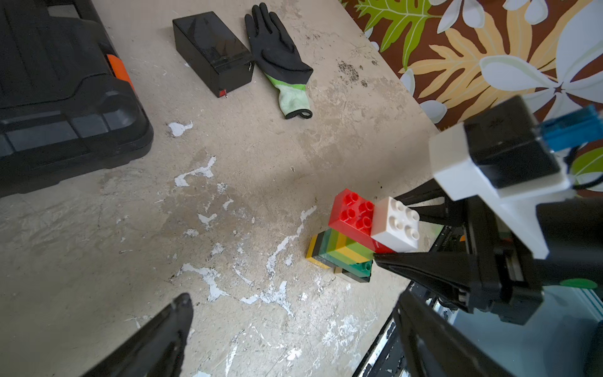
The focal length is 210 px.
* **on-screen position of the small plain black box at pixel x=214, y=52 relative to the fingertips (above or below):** above
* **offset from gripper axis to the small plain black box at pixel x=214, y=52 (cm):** left: 11.9, up: 10.9
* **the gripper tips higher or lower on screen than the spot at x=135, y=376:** higher
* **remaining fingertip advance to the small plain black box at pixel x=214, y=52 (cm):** 28.2
